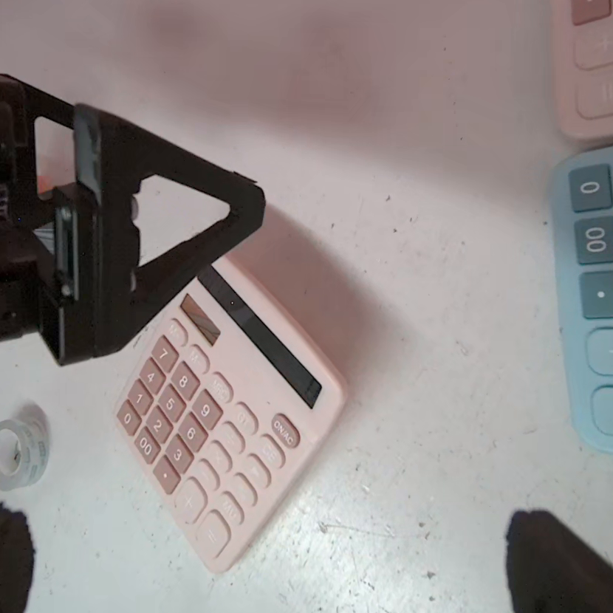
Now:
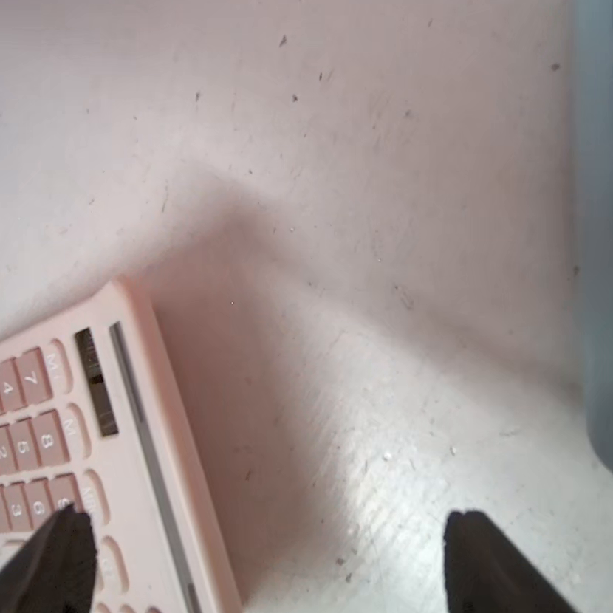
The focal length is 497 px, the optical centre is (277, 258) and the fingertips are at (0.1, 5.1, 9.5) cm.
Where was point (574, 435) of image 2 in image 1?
[566, 428]
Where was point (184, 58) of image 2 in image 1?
[324, 205]
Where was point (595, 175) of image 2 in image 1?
[567, 279]
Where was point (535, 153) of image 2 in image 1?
[537, 267]
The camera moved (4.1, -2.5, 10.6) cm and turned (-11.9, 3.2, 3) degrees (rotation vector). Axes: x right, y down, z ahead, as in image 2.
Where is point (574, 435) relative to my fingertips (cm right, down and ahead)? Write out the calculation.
In image 1: (566, 428)
Lens distortion: small
Corrected for the turn = (566, 428) rotated by (11.9, -3.2, -3) degrees = (524, 302)
Parallax in y = 302 - 435 = -133 px
Pixels from centre = 302 - 258 = 44 px
Depth = (focal length · move down - pixels from centre · move ahead) / parallax = (497 · (-2.5) - 44 · 10.6) / (-133) = (-1242.5 - 466.4) / (-133) = -1708.9 / (-133) = 12.8 cm
Right of the camera ≈ 7.6 cm
Down from the camera ≈ 4.3 cm
From the fingertips = (right, down, depth) - fingertips = (7.6, 4.3, 12.8) - (0.1, 5.1, 9.5) = (7.5, -0.8, 3.3) cm
If I closed now, would that point be between the fingertips? no
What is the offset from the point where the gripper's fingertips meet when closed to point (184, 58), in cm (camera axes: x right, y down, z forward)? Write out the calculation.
In image 1: (324, 205)
Lens distortion: small
Corrected for the turn = (324, 205) rotated by (11.9, -3.2, -3) degrees = (292, 95)
Parallax in x = 292 - 184 = 108 px
Pixels from centre = 292 - 277 = 15 px
Depth = (focal length · move right - pixels from centre · move ahead) / parallax = (497 · 4.1 - 15 · 10.6) / 108 = (2037.7 - 159) / 108 = 1878.7 / 108 = 17.4 cm
Right of the camera ≈ -3.3 cm
Down from the camera ≈ -6.5 cm
From the fingertips = (right, down, depth) - fingertips = (-3.3, -6.5, 17.4) - (0.1, 5.1, 9.5) = (-3.4, -11.6, 7.9) cm
If I closed now, would that point be between the fingertips? no
